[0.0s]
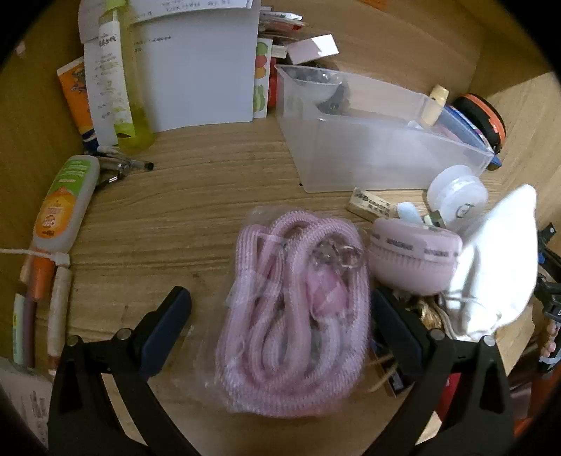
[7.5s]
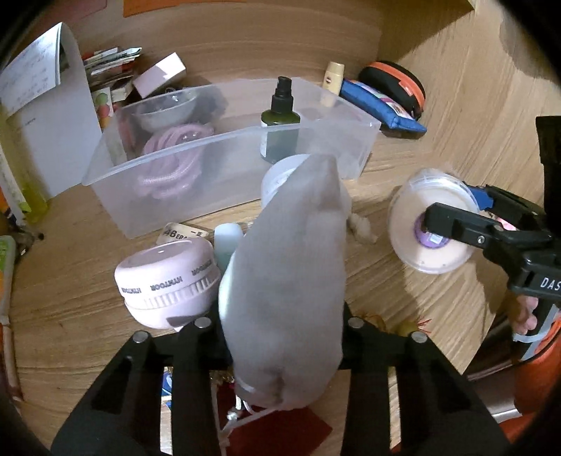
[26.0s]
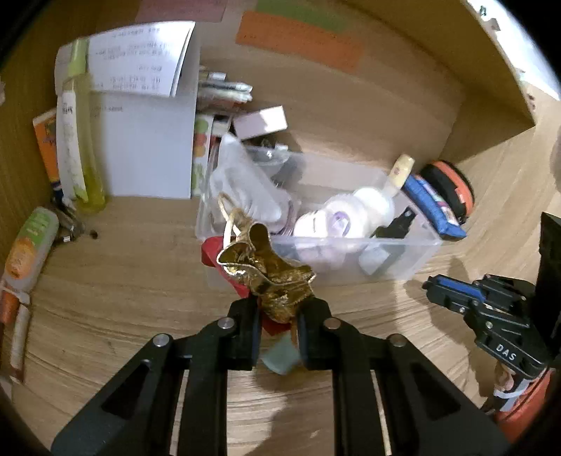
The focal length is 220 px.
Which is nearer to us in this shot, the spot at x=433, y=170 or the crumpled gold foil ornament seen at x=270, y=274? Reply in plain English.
It's the crumpled gold foil ornament seen at x=270, y=274.
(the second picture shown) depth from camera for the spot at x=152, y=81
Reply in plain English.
That's 19 cm.
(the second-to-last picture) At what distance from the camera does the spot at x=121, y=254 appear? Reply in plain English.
14 cm, roughly.
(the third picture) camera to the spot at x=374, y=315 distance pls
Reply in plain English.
Somewhere near 20 cm.
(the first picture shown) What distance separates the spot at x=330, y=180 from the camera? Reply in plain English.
Somewhere near 18 cm.
